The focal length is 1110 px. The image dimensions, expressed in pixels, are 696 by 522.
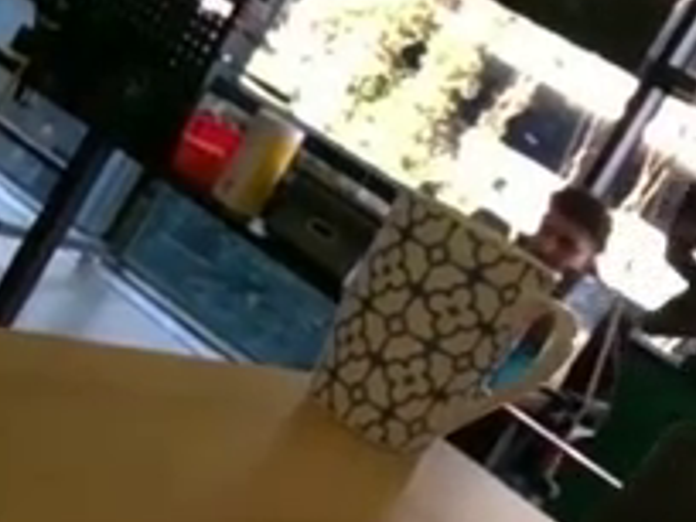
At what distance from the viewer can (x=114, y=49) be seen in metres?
2.370

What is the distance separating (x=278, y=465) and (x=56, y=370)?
0.268 ft

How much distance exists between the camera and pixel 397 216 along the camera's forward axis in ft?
1.654

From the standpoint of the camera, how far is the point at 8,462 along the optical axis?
0.318 meters

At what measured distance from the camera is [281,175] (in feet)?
7.309

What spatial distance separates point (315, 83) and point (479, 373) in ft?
11.158

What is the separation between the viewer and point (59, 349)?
1.366 ft

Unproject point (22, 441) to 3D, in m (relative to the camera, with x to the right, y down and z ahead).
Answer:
(-0.086, 0.050, 0.333)

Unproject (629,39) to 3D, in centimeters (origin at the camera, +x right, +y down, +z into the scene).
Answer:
(85.2, -67.7, 327.7)

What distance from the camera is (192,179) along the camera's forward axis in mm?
2237

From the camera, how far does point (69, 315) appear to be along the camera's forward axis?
3.196 metres

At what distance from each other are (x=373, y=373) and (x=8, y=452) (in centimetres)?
20.5

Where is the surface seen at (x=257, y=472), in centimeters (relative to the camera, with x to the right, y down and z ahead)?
(-2.9, 7.4, 40.3)

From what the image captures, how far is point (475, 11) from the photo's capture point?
357.7 centimetres

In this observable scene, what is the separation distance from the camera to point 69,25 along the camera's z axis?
243.7 cm

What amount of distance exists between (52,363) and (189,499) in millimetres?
77
